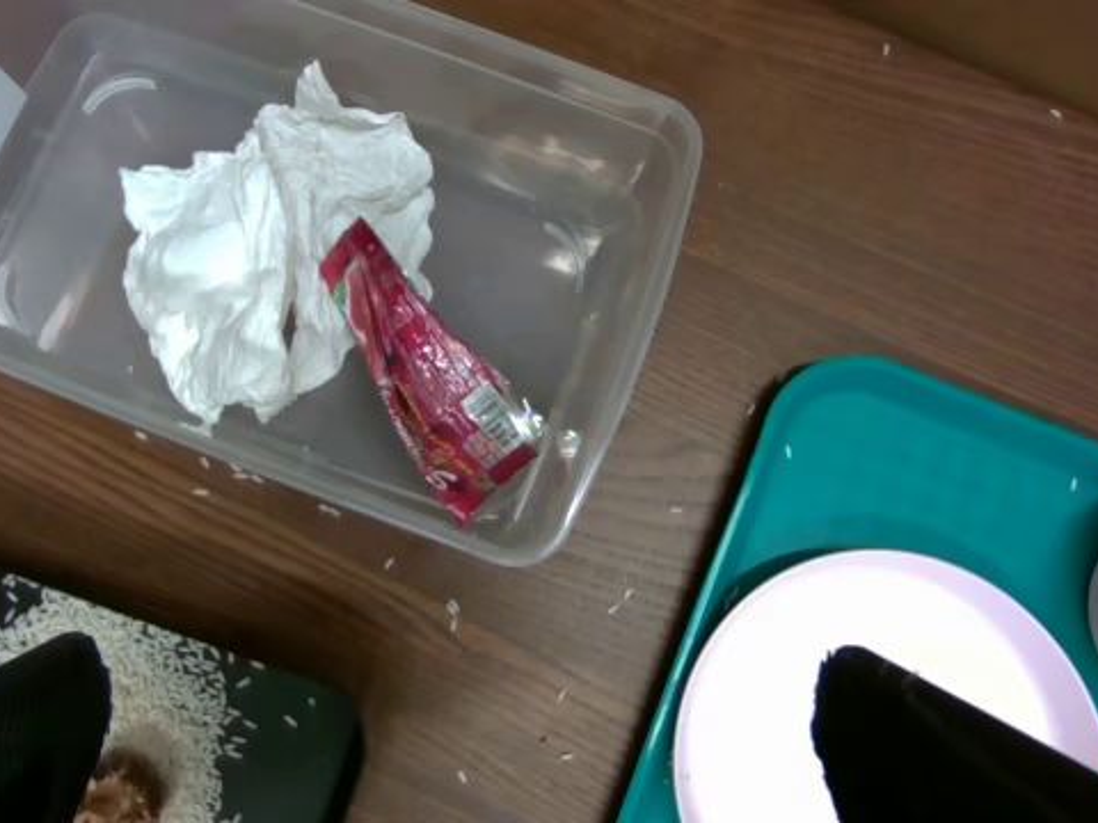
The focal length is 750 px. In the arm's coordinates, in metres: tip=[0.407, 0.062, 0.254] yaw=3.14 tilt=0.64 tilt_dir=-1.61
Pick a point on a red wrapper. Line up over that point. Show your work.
Red wrapper: pixel (470, 433)
Spot straight below the gripper: (447, 588)
Error right in the picture ≈ 0.009 m
Error up in the picture ≈ 0.071 m
Picture right, in the arm's axes = (cos(yaw), sin(yaw)) = (cos(3.14), sin(3.14)) = (-1.000, 0.002)
Picture up, in the arm's axes = (-sin(yaw), cos(yaw)) = (-0.002, -1.000)
Move = error right × picture right + error up × picture up = 0.009 × (-1.000, 0.002) + 0.071 × (-0.002, -1.000) = (-0.009, -0.071) m
New position = tip + move = (0.407, 0.062) + (-0.009, -0.071) = (0.398, -0.009) m
Distance to move = √((-0.009)² + (-0.071)²) = 0.072 m
Lined up to begin with (within 0.02 m)? 0.072 ≥ 0.02, so no
